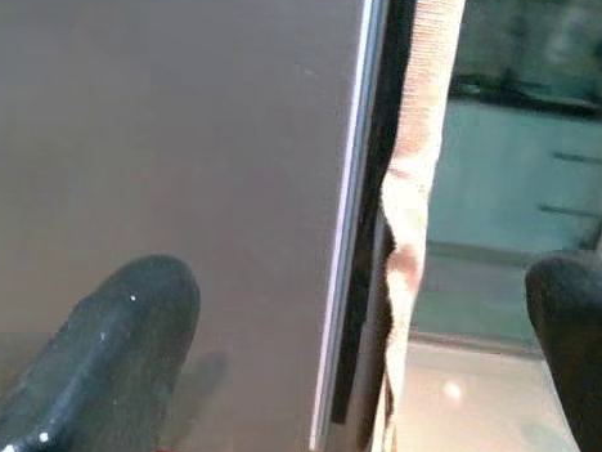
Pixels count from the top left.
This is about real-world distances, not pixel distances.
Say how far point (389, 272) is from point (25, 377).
Straight line: 7.8 inches.

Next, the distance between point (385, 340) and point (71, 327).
Just about 9.7 inches.

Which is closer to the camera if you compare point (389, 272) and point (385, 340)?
Point (389, 272) is nearer.

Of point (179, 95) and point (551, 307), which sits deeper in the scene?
The more distant is point (179, 95).

